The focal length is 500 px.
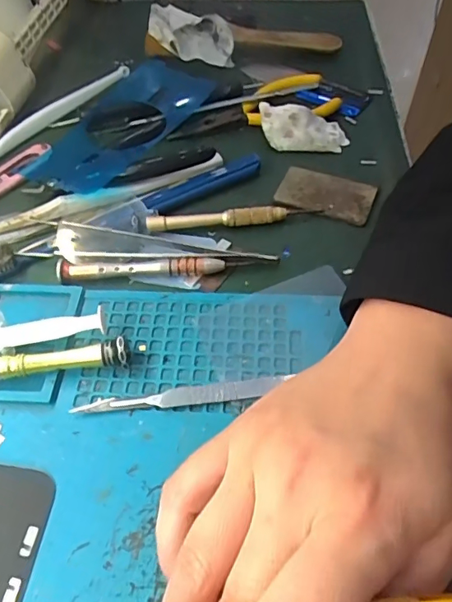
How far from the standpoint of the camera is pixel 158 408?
0.765 feet

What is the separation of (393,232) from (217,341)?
0.102 meters

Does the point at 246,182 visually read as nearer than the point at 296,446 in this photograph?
No

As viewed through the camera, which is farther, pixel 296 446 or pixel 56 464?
pixel 56 464

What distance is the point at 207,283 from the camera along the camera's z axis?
0.925 ft

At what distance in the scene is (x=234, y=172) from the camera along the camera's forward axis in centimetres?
32.6

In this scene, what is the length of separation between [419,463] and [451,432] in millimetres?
21

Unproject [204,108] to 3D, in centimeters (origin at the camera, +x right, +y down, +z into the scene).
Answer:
(-1.6, -14.2, 36.2)

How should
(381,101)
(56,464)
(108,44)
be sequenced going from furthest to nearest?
1. (108,44)
2. (381,101)
3. (56,464)

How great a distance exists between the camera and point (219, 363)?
0.249 m

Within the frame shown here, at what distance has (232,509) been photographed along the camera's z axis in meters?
0.167

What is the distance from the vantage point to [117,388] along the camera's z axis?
243mm

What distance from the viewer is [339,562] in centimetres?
13.8

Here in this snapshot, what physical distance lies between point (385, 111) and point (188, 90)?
5.91 inches

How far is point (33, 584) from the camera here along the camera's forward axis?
0.194m

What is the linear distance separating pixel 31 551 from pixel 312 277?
0.607 feet

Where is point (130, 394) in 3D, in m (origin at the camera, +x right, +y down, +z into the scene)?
(-0.046, 0.045, 0.240)

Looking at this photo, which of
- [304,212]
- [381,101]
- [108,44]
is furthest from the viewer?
[108,44]

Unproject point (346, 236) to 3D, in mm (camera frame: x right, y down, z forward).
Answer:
(73, -39, 299)

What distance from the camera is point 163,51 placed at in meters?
0.402

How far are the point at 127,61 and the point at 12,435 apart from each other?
1.090ft

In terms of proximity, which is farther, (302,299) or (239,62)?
(239,62)

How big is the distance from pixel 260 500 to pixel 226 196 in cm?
20.8
